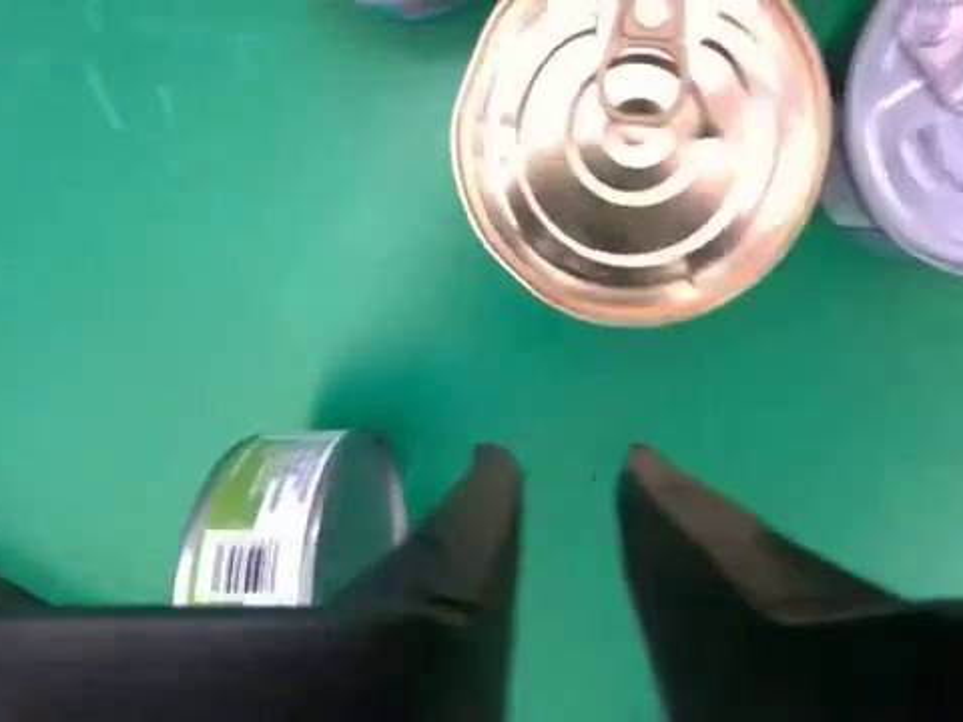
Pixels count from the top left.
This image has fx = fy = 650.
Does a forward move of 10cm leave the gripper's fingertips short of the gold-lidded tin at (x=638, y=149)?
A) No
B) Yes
A)
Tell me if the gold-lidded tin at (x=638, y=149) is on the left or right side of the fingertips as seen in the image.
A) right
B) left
A)
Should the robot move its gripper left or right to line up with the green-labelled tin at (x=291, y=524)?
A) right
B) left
B)
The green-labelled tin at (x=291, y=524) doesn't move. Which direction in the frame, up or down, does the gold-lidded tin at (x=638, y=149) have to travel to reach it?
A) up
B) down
B)
